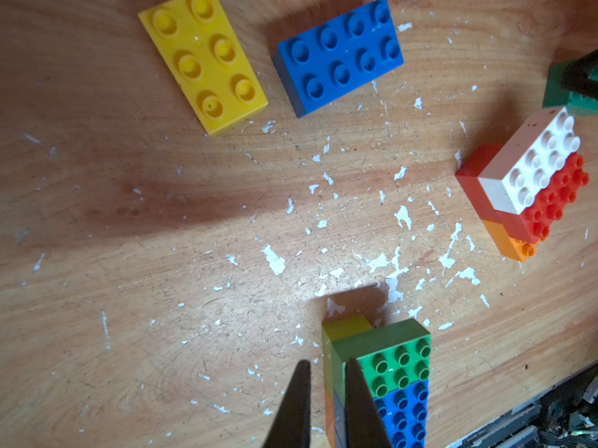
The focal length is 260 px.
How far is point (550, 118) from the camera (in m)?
0.173
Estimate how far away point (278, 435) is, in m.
0.064
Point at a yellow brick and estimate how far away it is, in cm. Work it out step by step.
Location: (189, 30)
Opposite edges: (173, 76), (237, 40)
Span in pixels = sqrt((237 - 173)^2 + (76 - 40)^2) = 73 px
Actual span: about 3.1 cm
Depth = focal length * actual span / span in pixels = 260 * 3.1 / 73 = 11.0 cm
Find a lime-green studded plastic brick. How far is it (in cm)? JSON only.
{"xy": [391, 350], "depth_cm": 16.2}
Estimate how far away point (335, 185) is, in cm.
16.7
